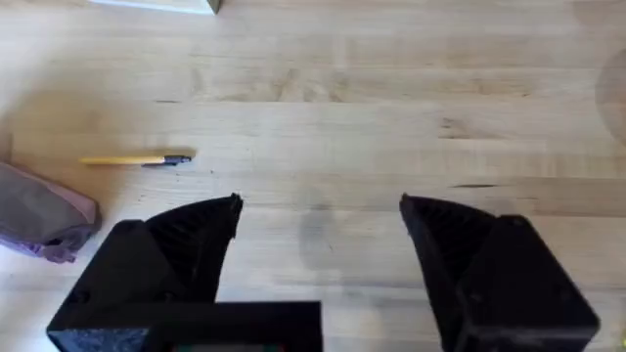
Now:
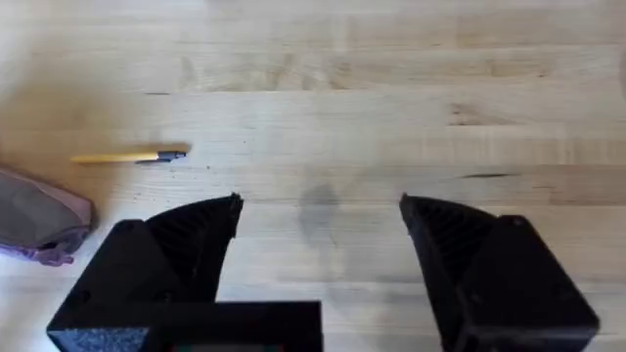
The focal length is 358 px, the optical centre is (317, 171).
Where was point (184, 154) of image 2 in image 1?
[189, 158]
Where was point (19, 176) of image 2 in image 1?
[29, 175]
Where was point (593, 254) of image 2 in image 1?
[575, 262]
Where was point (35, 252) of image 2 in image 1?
[41, 247]
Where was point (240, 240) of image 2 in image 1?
[239, 242]
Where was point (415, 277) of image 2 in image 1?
[410, 282]
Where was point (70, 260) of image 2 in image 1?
[72, 259]
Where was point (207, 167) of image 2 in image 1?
[211, 172]
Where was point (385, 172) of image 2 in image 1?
[380, 180]
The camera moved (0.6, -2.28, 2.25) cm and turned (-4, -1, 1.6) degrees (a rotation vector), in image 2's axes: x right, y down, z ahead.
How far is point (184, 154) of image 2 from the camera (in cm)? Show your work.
Match in image 1: (189, 158)
Lens distortion: small
Without the rotation = (189, 158) rotated by (4, 1, -1.6) degrees = (195, 137)
Disparity in y = 137 - 154 = -17 px
Pixels from centre = 137 - 171 = -34 px
Depth = (focal length * move down - pixels from centre * move ahead) / disparity = (358 * (-2.28) - (-34) * 2.25) / (-17) = (-816.24 - (-76.5)) / (-17) = -739.74 / (-17) = 43.5 cm
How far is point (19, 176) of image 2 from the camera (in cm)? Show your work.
Match in image 1: (29, 175)
Lens distortion: small
Without the rotation = (29, 175) rotated by (4, 1, -1.6) degrees = (39, 158)
Disparity in x = 39 - 19 = 20 px
Pixels from centre = 39 - 317 = -278 px
Depth = (focal length * move right - pixels from centre * move ahead) / disparity = (358 * 0.6 - (-278) * 2.25) / 20 = (214.8 - (-625.5)) / 20 = 840.3 / 20 = 42.0 cm
